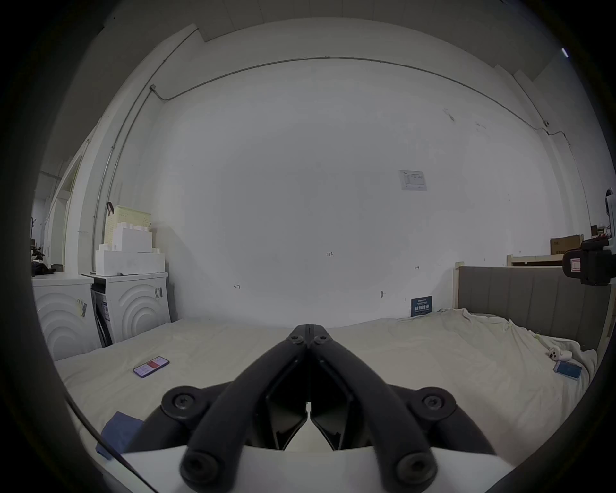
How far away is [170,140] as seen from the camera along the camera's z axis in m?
1.349

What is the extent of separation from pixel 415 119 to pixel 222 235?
190.9cm

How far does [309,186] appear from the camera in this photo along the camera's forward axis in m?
1.201

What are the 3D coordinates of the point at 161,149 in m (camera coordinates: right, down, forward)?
(-1.593, -1.064, 1.353)

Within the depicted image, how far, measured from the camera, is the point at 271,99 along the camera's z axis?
4.208 feet

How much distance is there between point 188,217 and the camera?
1257 mm

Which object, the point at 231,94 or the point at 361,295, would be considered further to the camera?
the point at 231,94

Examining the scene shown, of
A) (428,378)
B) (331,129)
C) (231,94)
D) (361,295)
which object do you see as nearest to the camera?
(428,378)

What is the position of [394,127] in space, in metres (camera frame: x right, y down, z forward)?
(0.717, -0.997, 1.194)

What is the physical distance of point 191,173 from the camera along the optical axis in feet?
4.210

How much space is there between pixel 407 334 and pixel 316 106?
1.769 meters

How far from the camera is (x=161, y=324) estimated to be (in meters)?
0.973

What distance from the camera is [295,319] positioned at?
1.142 m

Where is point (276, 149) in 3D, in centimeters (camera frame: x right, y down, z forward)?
(-24.2, -73.5, 123.6)

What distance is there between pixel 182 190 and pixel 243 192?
24.69 inches

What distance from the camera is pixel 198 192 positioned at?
4.142ft

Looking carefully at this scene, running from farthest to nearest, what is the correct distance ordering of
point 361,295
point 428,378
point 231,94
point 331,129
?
point 231,94
point 331,129
point 361,295
point 428,378

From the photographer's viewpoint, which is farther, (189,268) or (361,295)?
(189,268)

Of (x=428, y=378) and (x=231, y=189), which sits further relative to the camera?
(x=231, y=189)

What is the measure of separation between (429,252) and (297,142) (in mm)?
1267

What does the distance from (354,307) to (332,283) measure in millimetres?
218

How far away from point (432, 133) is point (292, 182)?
1.352m

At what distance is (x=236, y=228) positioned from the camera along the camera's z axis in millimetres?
1216
